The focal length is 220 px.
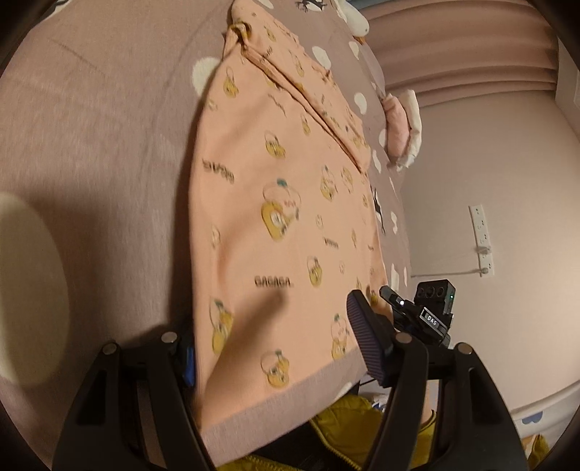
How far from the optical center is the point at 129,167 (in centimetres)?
7.8

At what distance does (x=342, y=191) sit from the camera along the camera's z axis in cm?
28.4

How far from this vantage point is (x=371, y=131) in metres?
0.587

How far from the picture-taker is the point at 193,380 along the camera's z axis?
0.227ft

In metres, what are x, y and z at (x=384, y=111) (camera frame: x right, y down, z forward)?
(0.317, -0.427, 0.618)

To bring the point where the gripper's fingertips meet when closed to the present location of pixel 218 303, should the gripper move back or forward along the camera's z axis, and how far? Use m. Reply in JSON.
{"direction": "back", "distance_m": 0.029}

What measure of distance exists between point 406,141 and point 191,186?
2.539 ft

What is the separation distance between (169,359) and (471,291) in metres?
1.298

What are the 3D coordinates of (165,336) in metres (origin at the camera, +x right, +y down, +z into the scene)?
(-0.052, 0.041, 0.075)

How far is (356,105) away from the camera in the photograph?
1.649ft

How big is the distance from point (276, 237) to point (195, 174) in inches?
2.69

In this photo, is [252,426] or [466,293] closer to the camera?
[252,426]

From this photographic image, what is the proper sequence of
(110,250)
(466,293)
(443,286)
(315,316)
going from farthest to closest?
(466,293), (443,286), (315,316), (110,250)

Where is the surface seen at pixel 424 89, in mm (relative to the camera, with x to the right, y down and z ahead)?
(968, -1071, 1128)

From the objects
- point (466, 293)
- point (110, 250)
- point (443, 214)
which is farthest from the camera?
point (443, 214)

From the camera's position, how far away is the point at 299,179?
0.194m

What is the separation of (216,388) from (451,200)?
1.414m

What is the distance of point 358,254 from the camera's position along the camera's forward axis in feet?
0.967

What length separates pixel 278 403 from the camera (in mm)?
127

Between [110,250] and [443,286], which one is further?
[443,286]

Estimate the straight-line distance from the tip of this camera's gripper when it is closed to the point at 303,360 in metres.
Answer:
0.063

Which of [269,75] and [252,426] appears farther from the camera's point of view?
[269,75]

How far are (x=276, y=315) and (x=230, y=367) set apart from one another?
48 mm

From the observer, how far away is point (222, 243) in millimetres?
112

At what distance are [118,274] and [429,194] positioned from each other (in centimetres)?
143.7

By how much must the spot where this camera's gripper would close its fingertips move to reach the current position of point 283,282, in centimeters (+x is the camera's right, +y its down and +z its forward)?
(-0.5, -0.4, 1.9)

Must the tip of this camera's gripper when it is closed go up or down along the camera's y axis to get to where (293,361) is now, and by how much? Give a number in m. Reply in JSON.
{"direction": "down", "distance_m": 0.053}
